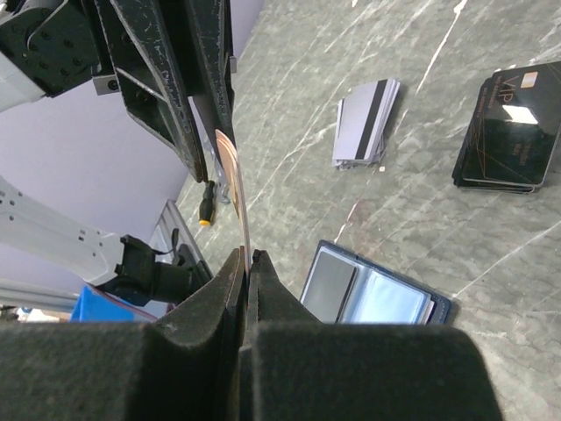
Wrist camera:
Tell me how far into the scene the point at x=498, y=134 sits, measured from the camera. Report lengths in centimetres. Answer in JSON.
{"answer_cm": 27}

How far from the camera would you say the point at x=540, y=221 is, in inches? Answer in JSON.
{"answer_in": 10}

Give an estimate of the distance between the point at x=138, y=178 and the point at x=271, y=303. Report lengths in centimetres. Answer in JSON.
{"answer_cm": 80}

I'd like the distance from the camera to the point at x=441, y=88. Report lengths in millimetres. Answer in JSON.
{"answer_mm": 343}

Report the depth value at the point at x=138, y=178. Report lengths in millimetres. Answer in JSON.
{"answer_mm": 818}

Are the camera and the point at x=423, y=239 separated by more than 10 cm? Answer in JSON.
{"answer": true}

